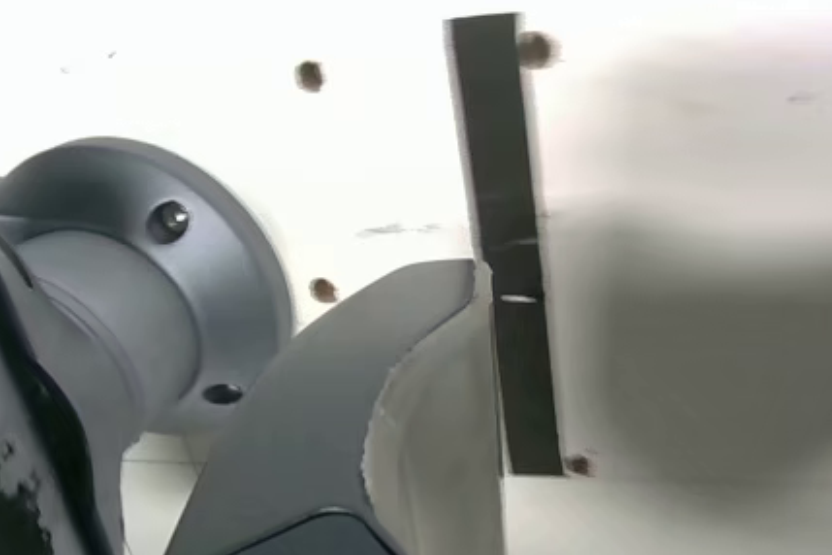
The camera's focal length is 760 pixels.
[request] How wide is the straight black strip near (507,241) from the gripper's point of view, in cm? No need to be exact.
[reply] 2 cm or so.
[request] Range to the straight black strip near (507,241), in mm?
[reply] Approximately 225 mm.
